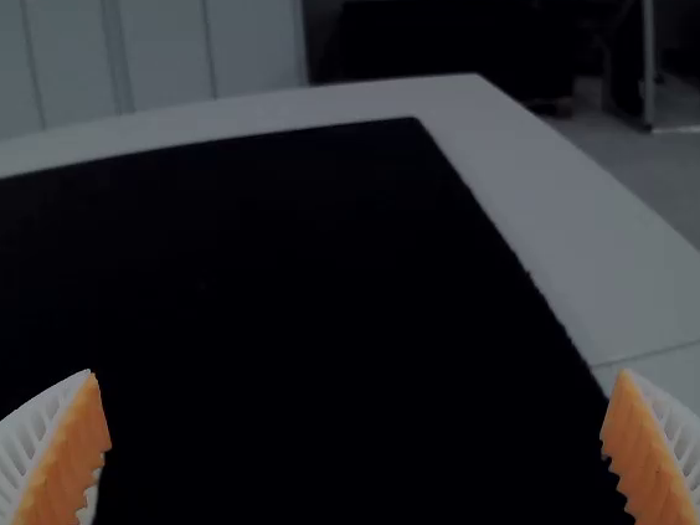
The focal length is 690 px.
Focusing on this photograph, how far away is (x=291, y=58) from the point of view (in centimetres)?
354.0

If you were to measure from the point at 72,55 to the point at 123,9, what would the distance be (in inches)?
15.24

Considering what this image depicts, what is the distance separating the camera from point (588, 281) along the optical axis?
546 millimetres

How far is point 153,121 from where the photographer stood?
1.058 metres

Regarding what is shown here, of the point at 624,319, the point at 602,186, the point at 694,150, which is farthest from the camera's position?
the point at 694,150

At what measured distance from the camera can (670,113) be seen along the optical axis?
353.5 centimetres

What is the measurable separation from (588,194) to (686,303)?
8.83 inches

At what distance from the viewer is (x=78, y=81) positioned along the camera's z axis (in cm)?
340.7

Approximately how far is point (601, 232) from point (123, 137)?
0.712 metres

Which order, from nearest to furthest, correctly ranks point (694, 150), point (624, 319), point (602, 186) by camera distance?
point (624, 319), point (602, 186), point (694, 150)

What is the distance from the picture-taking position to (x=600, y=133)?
3250 millimetres

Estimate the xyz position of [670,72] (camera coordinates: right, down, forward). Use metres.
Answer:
(2.309, -1.386, 4.243)

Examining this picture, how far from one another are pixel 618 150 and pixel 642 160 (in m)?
0.147

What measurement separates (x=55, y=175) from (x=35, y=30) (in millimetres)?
2975

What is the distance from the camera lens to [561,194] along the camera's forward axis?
0.706m

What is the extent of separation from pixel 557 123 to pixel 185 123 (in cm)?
277.3

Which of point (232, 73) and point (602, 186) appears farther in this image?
point (232, 73)

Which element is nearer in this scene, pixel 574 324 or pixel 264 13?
pixel 574 324

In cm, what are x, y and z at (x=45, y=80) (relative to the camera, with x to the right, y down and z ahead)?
(-170.0, -103.5, 335.9)

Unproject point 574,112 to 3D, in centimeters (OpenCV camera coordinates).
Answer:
(124.0, -83.9, 354.3)

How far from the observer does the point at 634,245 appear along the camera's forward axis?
1.962ft

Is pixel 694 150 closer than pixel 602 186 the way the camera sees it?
No

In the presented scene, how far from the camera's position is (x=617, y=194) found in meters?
0.699
